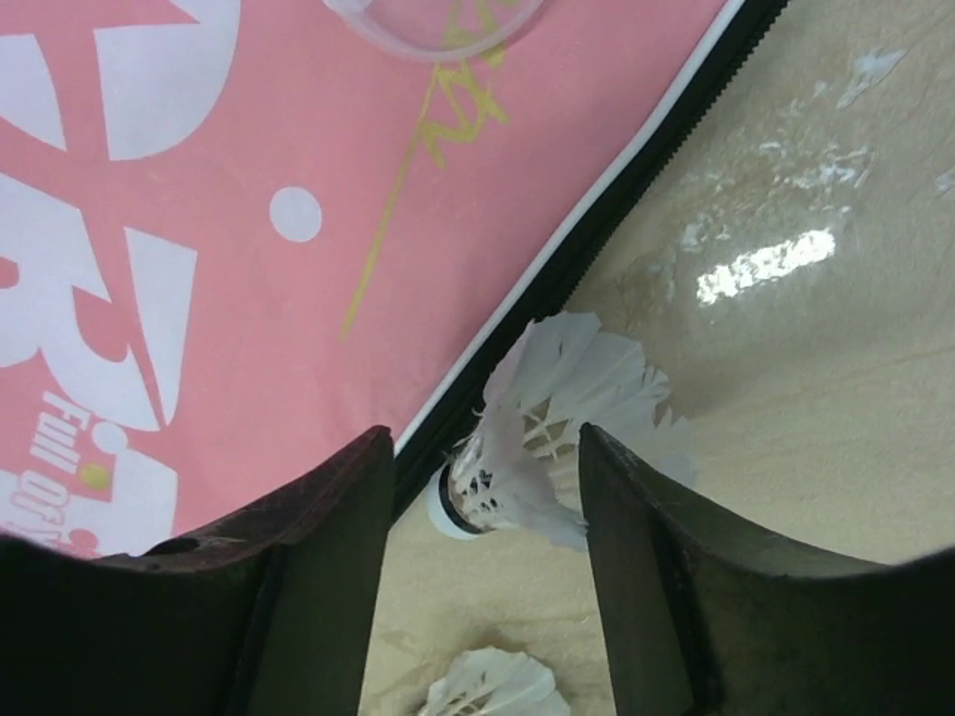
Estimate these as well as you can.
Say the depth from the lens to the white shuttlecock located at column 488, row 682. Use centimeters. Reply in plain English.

Around 24.0 cm.

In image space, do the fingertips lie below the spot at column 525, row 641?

No.

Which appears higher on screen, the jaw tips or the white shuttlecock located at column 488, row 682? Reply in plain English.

In the image, the jaw tips appear higher than the white shuttlecock located at column 488, row 682.

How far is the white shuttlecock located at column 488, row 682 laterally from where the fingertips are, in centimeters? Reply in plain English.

Close to 0.1 cm right.

